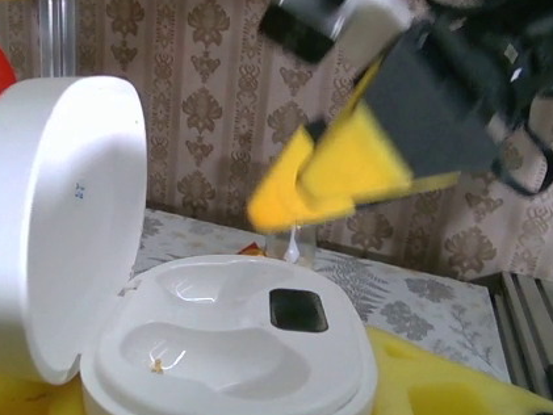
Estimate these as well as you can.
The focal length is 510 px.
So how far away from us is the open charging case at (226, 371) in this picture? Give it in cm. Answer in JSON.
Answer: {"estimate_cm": 6.2}
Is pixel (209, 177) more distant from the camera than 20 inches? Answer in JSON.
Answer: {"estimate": true}
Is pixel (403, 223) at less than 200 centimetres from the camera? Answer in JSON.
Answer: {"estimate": true}
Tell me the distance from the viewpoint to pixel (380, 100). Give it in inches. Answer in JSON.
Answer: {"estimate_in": 7.5}
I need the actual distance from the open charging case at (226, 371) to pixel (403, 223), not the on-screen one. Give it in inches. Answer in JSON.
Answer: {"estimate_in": 28.9}
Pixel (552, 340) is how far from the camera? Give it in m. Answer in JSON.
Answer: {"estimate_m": 0.614}
